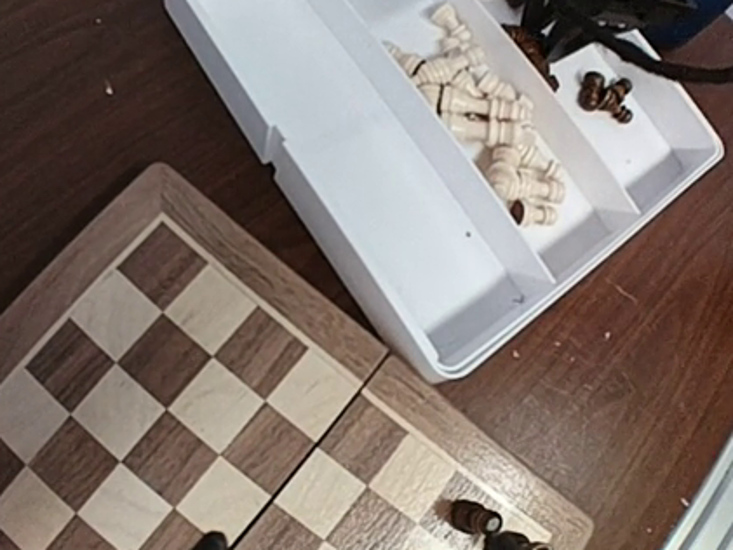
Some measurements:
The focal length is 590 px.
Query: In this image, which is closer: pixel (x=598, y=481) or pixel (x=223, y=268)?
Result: Pixel (x=223, y=268).
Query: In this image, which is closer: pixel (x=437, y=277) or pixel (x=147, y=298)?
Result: Pixel (x=147, y=298).
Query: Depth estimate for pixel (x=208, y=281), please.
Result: Approx. 25.5 cm.
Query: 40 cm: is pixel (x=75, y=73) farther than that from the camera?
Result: No.
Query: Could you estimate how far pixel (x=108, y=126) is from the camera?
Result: Approx. 28.9 cm.
